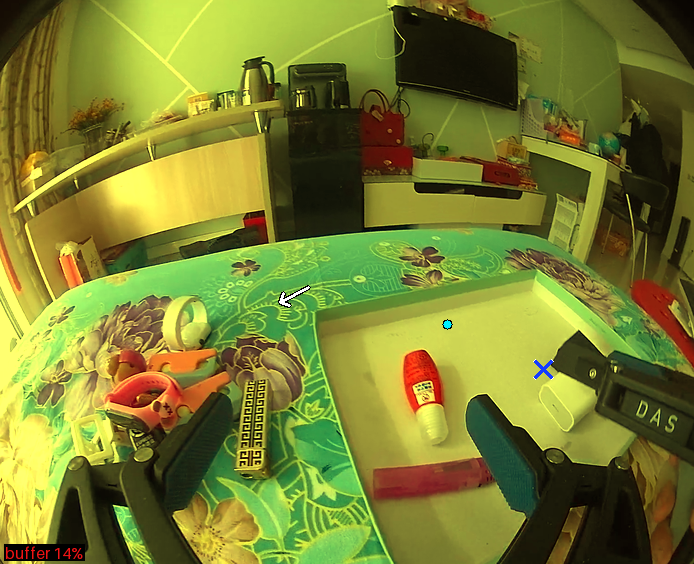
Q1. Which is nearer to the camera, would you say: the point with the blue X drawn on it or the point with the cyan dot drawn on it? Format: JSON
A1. {"result": "point with the blue X drawn on it"}

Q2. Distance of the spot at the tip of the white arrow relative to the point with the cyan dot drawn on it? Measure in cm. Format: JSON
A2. {"result_cm": 18.2}

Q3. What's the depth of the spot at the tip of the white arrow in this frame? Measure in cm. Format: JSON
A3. {"result_cm": 31.2}

